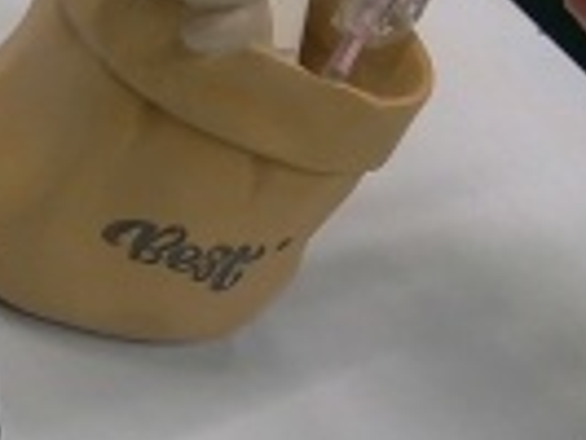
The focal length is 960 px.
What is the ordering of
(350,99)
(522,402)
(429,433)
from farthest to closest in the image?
(522,402) > (429,433) > (350,99)

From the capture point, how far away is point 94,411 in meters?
0.188

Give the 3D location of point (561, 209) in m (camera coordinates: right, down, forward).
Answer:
(0.113, -0.004, 0.419)

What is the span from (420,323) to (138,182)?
0.135 metres

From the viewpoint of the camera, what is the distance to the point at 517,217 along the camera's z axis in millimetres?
385

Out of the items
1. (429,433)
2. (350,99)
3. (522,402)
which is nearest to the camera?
(350,99)

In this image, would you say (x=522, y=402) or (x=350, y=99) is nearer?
(x=350, y=99)

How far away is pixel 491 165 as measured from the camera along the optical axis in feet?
1.348

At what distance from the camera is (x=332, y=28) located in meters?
0.220

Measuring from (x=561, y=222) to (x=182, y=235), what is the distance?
0.858ft

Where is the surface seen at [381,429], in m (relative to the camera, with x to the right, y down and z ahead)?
(0.021, 0.052, 0.238)

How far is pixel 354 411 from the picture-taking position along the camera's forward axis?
0.777 feet

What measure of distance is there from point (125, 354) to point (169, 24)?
7.9cm

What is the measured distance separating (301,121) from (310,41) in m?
0.056

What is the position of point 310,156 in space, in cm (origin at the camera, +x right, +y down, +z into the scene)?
(0.3, -1.2, 17.9)

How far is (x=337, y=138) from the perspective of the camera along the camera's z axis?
18.0cm

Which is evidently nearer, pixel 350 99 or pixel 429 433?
pixel 350 99

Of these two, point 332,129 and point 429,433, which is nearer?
point 332,129

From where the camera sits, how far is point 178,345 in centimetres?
21.7

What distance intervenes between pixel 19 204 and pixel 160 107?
3.5 centimetres

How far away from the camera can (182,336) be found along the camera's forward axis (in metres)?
0.206

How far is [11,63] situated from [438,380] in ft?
0.484

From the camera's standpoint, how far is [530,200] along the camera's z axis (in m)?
0.406
